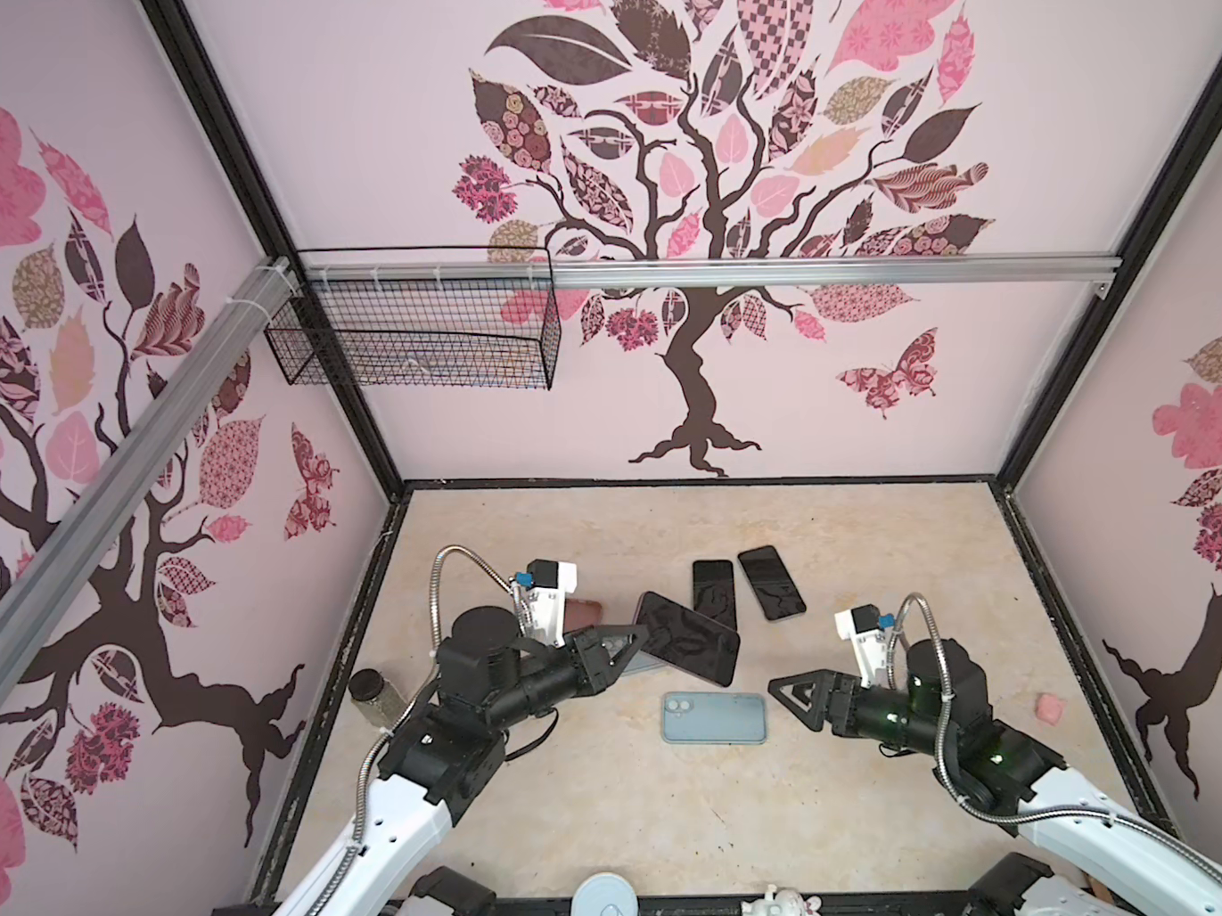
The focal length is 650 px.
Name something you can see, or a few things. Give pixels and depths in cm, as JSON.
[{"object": "small pink block", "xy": [1047, 707], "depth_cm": 92.7}, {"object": "white rabbit figurine", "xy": [784, 909], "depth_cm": 74.6}, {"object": "black phone tilted middle", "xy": [768, 576], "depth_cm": 108.3}]
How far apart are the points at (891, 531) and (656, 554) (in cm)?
42.5
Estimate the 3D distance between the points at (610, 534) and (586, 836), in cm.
51.0
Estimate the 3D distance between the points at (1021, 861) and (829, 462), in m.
0.76
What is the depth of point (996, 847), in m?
0.83
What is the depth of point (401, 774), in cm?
52.0
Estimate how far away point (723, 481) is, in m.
1.26
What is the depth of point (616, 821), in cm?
84.5
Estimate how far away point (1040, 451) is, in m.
1.19
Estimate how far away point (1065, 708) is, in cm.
92.5
